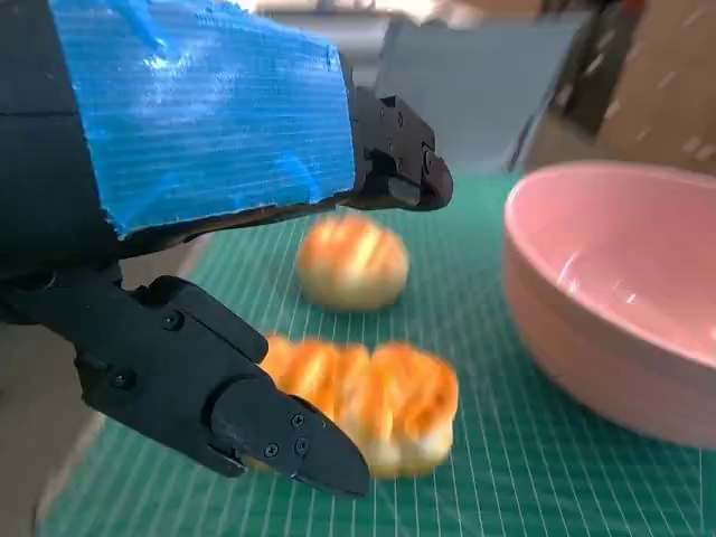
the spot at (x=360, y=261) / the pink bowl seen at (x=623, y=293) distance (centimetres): 18.9
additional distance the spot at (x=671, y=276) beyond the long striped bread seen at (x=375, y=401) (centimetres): 10.4
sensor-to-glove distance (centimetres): Can't see any glove
